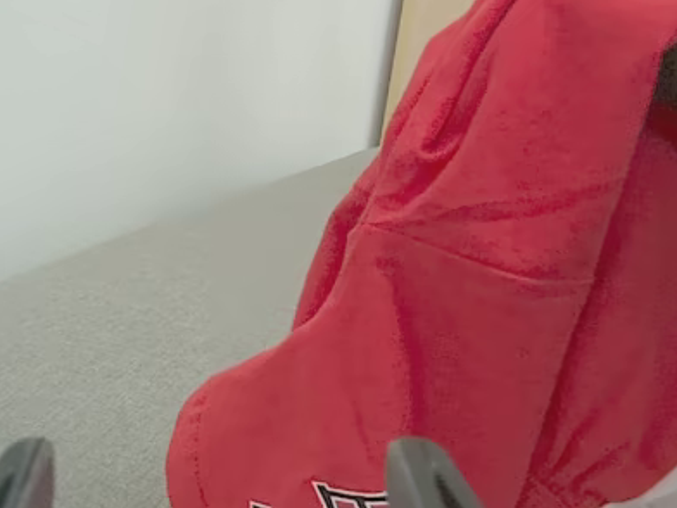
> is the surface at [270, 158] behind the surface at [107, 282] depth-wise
yes
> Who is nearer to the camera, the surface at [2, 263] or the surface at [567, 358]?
the surface at [567, 358]
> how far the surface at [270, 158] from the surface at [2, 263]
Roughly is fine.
55 cm
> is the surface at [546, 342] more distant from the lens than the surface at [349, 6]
no
